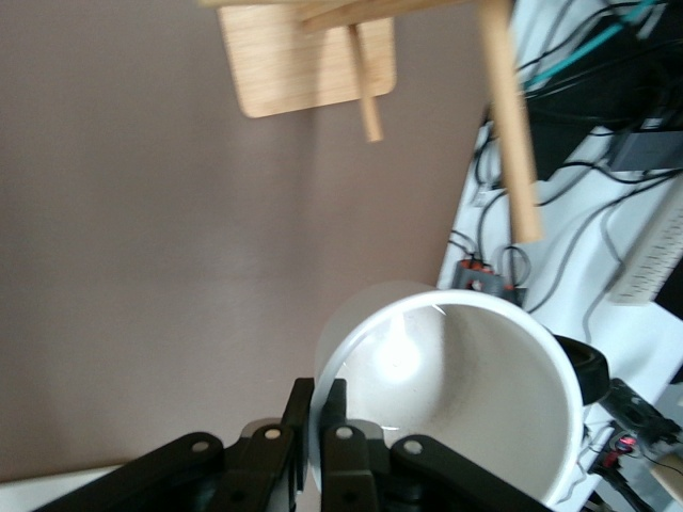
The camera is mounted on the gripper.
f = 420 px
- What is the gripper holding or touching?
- A white cup
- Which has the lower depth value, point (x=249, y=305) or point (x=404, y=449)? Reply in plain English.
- Should be point (x=404, y=449).
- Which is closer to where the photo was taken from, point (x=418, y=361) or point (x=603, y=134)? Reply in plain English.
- Point (x=418, y=361), by the look of it.
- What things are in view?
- A white cup, black gripper fingers, a wooden chair or stool, a white table, and many cables and electronic devices are in view.
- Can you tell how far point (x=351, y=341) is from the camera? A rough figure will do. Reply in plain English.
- Approximately 14 centimetres.
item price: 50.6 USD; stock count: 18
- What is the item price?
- 50.6 USD
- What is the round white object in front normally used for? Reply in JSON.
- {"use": "holding drinks"}
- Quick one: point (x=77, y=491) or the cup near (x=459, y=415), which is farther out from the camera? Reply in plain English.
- I think the cup near (x=459, y=415).
